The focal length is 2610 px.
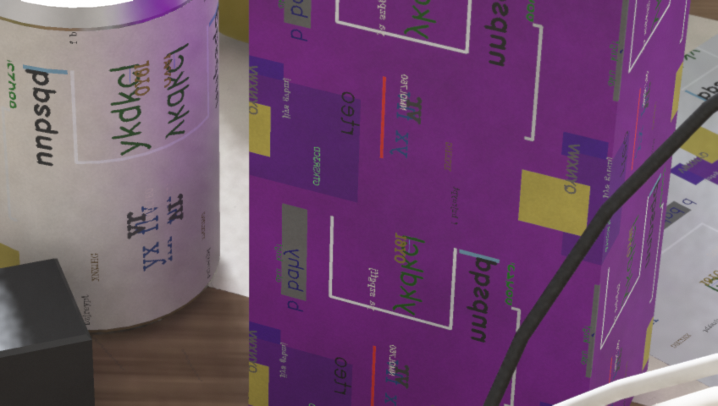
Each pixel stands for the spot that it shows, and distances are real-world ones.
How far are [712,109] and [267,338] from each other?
184 mm

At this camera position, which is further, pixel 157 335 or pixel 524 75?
pixel 157 335

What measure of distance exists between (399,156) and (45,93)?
0.347ft

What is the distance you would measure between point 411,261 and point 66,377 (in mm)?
100

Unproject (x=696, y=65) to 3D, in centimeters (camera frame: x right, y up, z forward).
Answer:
(11.3, 4.6, 87.2)

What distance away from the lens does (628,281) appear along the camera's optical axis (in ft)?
2.24

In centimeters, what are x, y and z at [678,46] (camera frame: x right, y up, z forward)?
(8.2, 4.0, 66.8)

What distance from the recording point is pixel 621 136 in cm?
62.9

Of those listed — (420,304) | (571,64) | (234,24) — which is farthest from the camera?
(234,24)

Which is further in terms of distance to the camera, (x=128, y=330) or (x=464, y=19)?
(x=128, y=330)

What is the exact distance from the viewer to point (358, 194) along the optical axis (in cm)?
66.1

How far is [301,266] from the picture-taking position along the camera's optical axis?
0.68 m

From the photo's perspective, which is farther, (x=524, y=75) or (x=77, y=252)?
(x=77, y=252)

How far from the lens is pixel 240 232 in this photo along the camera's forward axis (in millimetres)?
790

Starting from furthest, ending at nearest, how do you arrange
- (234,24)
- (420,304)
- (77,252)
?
(234,24)
(77,252)
(420,304)

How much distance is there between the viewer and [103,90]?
69.5cm

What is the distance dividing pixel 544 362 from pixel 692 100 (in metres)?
0.21

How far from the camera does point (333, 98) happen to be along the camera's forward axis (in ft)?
2.12

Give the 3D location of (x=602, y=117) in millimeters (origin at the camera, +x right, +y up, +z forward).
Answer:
(58, 20, 619)

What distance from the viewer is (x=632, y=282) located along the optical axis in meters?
0.69

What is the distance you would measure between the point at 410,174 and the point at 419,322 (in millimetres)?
46

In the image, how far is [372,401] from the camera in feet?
2.29

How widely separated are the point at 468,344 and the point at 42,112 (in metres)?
0.13
